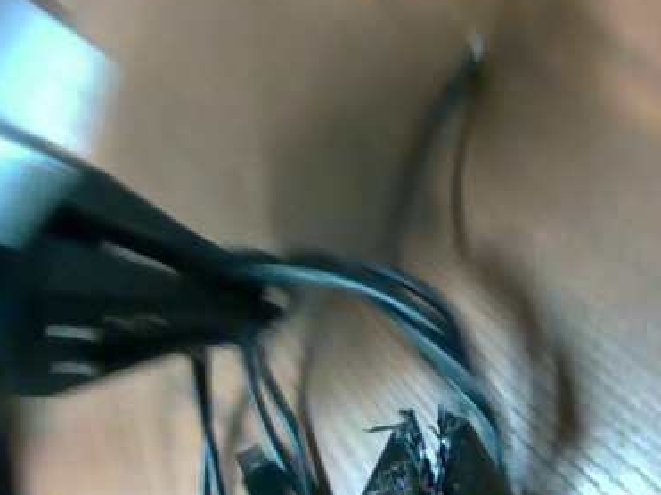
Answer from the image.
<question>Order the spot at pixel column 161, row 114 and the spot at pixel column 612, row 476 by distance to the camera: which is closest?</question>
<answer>the spot at pixel column 612, row 476</answer>
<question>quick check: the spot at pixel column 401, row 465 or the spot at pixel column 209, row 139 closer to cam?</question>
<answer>the spot at pixel column 401, row 465</answer>
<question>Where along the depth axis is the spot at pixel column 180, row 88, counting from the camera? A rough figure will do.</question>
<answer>13 inches</answer>
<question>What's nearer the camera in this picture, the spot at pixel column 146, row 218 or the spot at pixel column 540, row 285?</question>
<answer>the spot at pixel column 540, row 285</answer>
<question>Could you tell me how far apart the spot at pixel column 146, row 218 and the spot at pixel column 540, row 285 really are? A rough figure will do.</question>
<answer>5 inches</answer>
